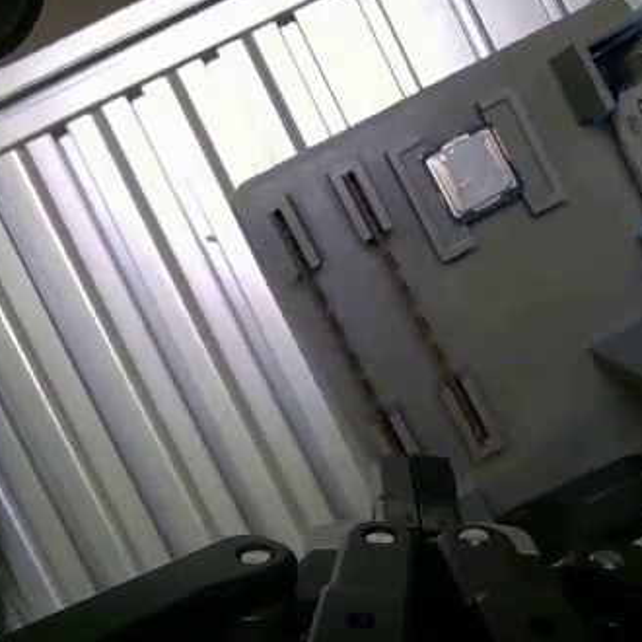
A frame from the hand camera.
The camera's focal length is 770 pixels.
**Tell me how wide the processor chip near [471, 170] is.**
The processor chip near [471, 170] measures 0.033 m across.

**What's the range from the camera to the processor chip near [471, 170]?**
The processor chip near [471, 170] lies at roughly 0.348 m from the camera.

